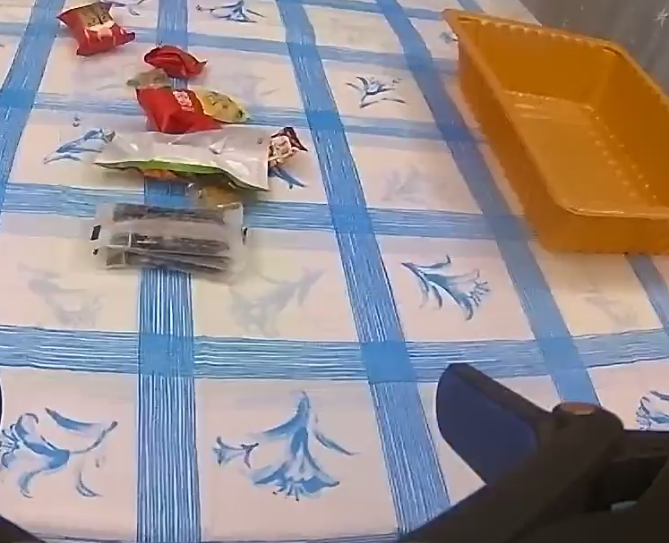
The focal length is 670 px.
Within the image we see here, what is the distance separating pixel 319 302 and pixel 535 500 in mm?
308

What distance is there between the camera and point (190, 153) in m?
0.409

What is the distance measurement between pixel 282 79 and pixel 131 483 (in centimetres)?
36.6

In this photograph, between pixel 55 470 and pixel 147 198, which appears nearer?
pixel 55 470

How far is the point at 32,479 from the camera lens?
26.7 centimetres

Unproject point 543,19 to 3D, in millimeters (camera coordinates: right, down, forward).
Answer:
(409, -460, 1162)

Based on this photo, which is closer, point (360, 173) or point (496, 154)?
point (360, 173)

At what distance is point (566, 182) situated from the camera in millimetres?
534

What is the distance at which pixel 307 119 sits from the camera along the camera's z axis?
508 millimetres

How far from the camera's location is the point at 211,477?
0.293 meters

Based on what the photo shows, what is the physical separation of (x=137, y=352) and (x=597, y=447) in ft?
0.910

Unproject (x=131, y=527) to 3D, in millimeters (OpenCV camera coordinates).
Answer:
(-83, 113, 266)

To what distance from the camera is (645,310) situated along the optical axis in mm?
447

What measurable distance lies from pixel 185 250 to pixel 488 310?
7.40 inches

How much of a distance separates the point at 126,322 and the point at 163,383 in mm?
43

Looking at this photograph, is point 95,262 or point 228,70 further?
point 228,70

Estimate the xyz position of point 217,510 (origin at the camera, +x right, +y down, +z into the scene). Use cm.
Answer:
(-4.9, 10.7, 28.2)

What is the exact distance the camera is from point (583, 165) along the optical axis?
561 mm

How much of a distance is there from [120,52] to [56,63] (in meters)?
0.055

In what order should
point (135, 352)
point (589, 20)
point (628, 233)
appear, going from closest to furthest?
1. point (135, 352)
2. point (628, 233)
3. point (589, 20)

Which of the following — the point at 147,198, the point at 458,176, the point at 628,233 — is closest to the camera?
the point at 147,198

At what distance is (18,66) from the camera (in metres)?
0.469

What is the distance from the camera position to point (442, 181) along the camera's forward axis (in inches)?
19.38
